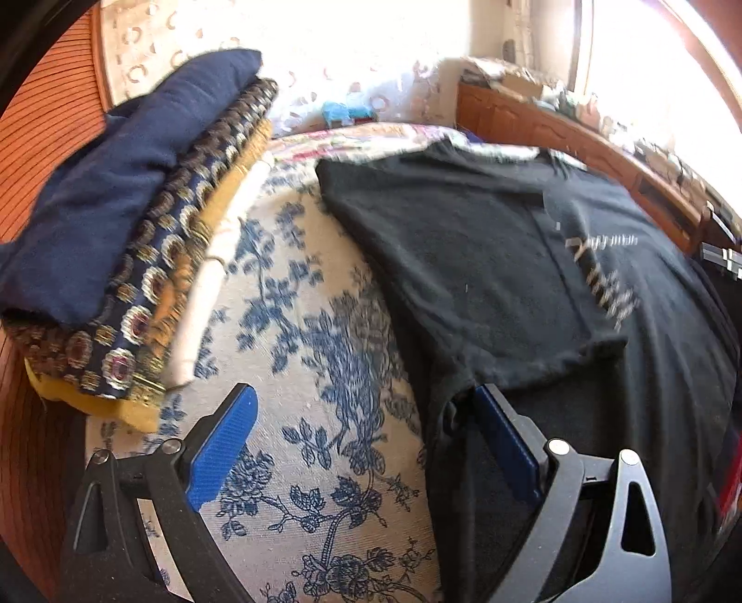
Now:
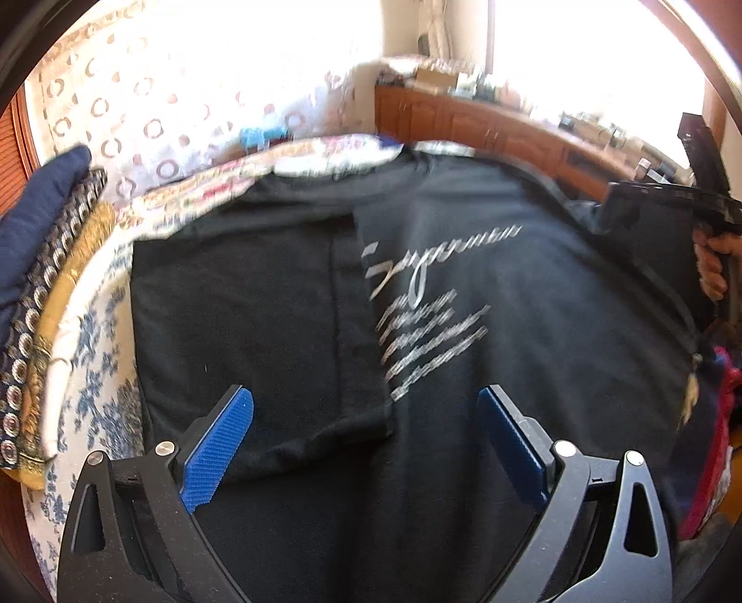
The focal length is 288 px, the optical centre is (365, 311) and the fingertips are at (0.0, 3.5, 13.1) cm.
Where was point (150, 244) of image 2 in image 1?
[344, 167]
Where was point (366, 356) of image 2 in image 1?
[588, 300]
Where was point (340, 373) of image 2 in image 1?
[577, 308]
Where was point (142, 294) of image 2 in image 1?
[359, 209]
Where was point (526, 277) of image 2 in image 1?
[648, 274]
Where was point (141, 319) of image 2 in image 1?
[374, 231]
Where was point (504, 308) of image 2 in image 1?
[643, 291]
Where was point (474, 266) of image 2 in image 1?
[621, 258]
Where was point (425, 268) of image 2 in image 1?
[595, 251]
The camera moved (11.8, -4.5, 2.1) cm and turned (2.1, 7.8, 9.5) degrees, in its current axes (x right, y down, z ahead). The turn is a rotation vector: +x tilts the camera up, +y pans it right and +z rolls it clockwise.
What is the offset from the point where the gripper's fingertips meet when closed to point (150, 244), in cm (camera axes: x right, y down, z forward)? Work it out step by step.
Match in image 1: (344, 167)
Lens distortion: too large to triangulate
Estimated depth ≈ 19.1 cm
Right of the camera ≈ -18.4 cm
Down from the camera ≈ -5.7 cm
Offset = (right, down, depth) - fingertips = (-18.4, -5.7, 19.1) - (0.0, 3.5, 13.1) = (-18.4, -9.2, 6.0) cm
Between the fingers? no
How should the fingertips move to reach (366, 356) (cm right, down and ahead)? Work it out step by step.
Match in image 1: (588, 300)
Lens distortion: too large to triangulate
Estimated depth ≈ 13.9 cm
Right of the camera = (x - centre x) × depth / focal length = (366 - 365) × 13.9 / 288 = 0.0 cm
Down from the camera = (y - centre y) × depth / focal length = (356 - 311) × 13.9 / 288 = 2.2 cm
Offset = (right, down, depth) - fingertips = (0.0, 2.2, 13.9) - (0.0, 3.5, 13.1) = (0.0, -1.3, 0.8) cm
Between the fingers? maybe
